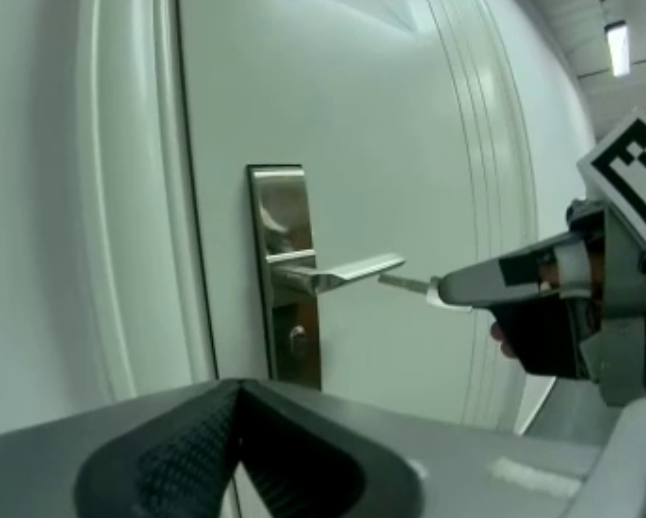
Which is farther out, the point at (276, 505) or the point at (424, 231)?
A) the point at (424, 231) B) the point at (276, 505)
A) the point at (424, 231)
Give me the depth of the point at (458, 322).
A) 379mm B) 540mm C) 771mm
B) 540mm
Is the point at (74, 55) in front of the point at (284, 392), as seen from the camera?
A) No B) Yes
A) No
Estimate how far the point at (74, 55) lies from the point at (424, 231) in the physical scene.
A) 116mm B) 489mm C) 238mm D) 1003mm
B) 489mm
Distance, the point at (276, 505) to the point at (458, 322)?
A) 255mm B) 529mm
B) 529mm
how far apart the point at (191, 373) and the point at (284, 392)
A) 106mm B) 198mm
B) 198mm
